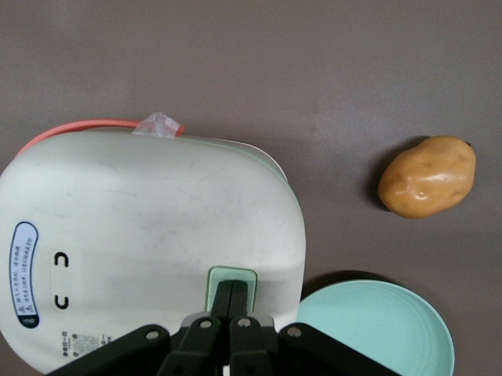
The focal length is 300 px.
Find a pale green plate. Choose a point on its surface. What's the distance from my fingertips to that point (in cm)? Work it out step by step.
Where the fingertips would meet: pixel (235, 292), depth ≈ 15.5 cm
Pale green plate: pixel (380, 319), depth ≈ 34.3 cm
Ahead = object depth - fingertip depth = 34.3 - 15.5 = 18.8 cm
Right of the fingertips ≈ 15.4 cm
Down from the fingertips ≈ 9.6 cm
Total distance = √(ahead² + right² + down²) = √(18.8² + 15.4² + 9.6²) = 26.1 cm
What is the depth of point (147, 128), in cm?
17.4
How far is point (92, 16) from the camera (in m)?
0.320
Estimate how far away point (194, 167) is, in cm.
15.4
